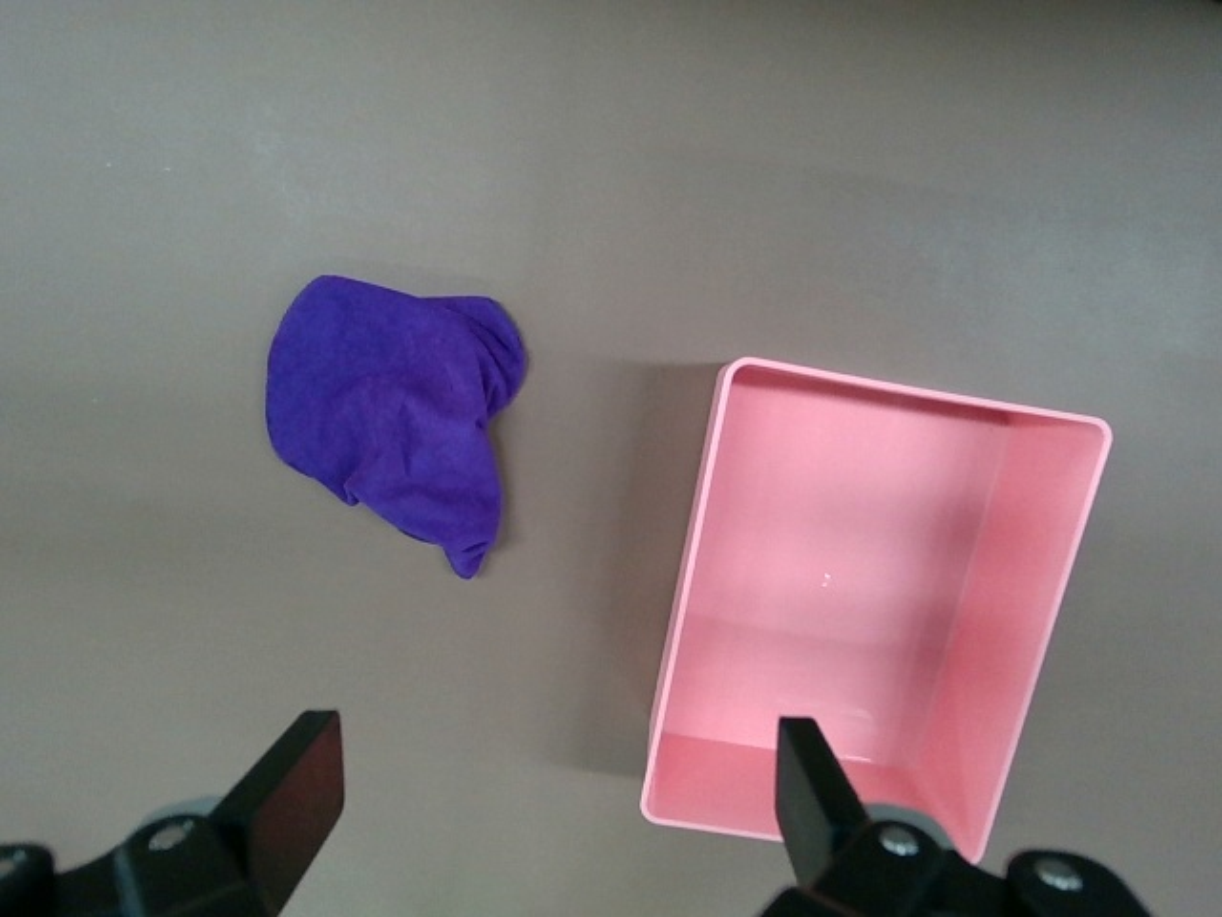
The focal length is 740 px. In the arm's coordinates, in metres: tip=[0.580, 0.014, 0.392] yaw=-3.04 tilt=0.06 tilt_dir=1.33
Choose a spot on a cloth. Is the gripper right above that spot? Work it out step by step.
Cloth: at (388, 383)
Going straight down, the gripper lands at: (606, 449)
Offset right in the picture ~ -0.155 m
Offset up in the picture ~ 0.053 m
Picture right, in the arm's axes = (cos(yaw), sin(yaw)) = (cos(-3.04), sin(-3.04)) = (-0.995, -0.101)
Picture up, in the arm's axes = (-sin(yaw), cos(yaw)) = (0.101, -0.995)
Move = offset right * picture right + offset up * picture up = -0.155 * (-0.995, -0.101) + 0.053 * (0.101, -0.995) = (0.160, -0.037) m
Goal = tip + move = (0.580, 0.014) + (0.160, -0.037) = (0.740, -0.023) m
Distance to move = sqrt(0.160**2 + (-0.037)**2) = 0.164 m
Lined up (within 0.02 m)? 0.164 >= 0.02, so no
